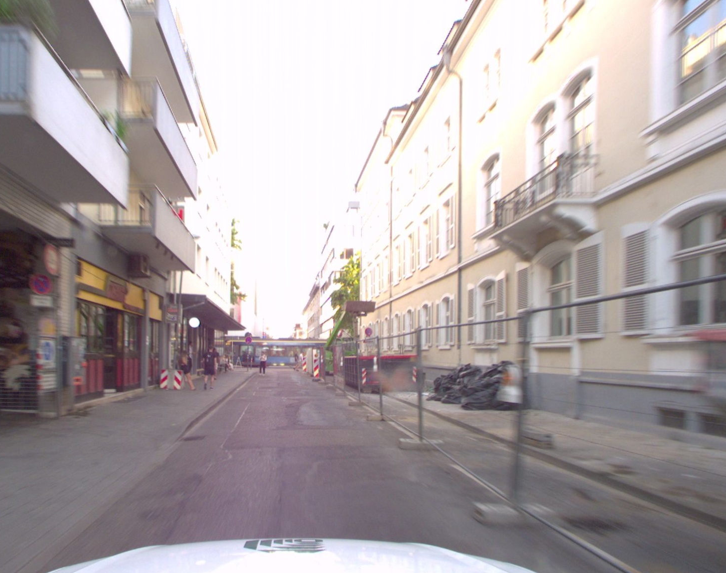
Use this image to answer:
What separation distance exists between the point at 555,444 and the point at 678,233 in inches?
176

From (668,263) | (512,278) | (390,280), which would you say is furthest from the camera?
(390,280)

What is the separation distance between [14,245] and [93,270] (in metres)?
2.12

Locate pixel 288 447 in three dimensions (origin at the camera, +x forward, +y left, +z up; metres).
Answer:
(7.68, 1.25, -2.64)

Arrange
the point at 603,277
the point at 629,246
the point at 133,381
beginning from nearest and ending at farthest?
1. the point at 629,246
2. the point at 603,277
3. the point at 133,381

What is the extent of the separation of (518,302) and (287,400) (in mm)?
7597

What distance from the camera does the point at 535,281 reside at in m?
14.3

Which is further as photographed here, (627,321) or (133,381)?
(133,381)

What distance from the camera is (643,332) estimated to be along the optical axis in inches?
408

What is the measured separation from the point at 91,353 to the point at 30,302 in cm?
315

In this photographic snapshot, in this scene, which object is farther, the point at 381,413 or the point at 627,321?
the point at 381,413

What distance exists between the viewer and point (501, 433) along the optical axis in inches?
394

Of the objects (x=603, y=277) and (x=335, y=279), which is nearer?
(x=603, y=277)

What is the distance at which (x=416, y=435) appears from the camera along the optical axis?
30.3ft

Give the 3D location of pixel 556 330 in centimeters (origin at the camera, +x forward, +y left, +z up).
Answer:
(1402, -503, -126)

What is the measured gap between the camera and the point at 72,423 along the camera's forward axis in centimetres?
853

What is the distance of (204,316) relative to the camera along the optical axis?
89.3ft

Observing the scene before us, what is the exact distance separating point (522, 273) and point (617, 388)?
4765 mm

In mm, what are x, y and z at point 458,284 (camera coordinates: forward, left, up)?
(19999, -3538, -7)

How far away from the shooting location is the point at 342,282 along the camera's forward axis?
62.0m

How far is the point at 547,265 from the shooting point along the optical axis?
14.3 m

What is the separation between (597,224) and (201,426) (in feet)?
32.2

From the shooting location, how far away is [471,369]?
671 inches
